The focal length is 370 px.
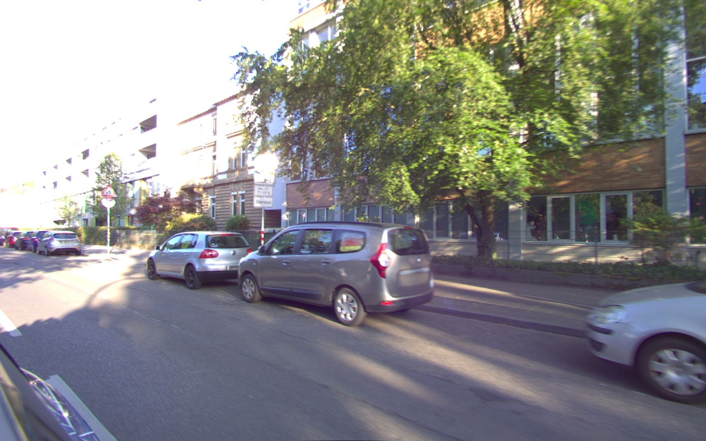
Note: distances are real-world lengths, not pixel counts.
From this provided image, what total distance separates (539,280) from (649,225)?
293cm

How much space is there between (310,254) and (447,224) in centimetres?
1069

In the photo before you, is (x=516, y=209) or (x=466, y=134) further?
(x=516, y=209)

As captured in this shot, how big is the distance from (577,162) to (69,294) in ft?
46.3

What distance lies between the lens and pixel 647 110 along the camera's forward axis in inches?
311

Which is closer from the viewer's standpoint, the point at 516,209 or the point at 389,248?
the point at 389,248

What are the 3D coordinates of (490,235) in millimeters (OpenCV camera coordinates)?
(4621, 494, 11881)

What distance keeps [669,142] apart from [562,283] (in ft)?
20.0

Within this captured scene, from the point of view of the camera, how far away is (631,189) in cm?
1182

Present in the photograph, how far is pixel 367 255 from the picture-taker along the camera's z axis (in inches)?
220

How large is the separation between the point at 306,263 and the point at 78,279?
8.63 m

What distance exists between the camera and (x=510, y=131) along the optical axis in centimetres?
834

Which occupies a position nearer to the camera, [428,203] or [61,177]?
[428,203]

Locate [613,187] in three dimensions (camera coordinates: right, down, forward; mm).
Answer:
(8703, -1009, 11999)

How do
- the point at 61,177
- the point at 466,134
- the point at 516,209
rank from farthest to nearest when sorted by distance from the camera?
the point at 61,177 → the point at 516,209 → the point at 466,134

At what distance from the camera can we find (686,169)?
10823 mm

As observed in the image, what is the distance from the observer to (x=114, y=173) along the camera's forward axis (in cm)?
3685

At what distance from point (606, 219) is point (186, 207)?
26214mm

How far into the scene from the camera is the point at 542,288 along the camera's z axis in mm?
9169

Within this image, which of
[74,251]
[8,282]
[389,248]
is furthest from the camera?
[74,251]

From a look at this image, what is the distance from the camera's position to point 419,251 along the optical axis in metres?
5.93

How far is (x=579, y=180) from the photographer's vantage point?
12589mm

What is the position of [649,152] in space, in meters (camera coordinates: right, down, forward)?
(9.42, -2.03, 11.44)
